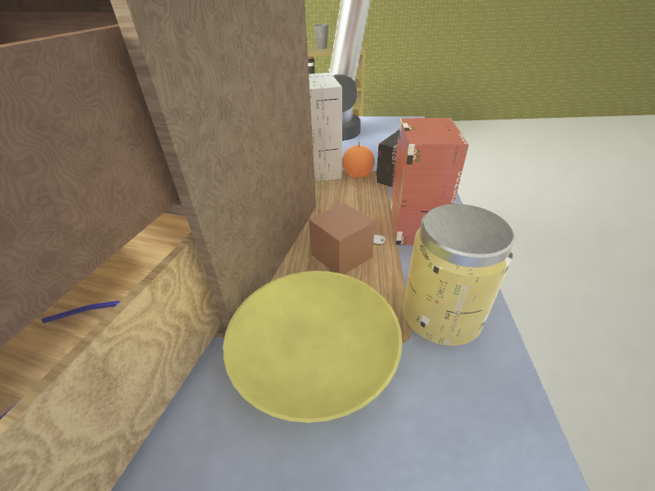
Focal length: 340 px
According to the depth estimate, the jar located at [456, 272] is 11.4 inches from the camera.
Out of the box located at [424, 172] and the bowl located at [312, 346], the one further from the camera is the box.
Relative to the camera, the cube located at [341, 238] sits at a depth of 15.9 inches.
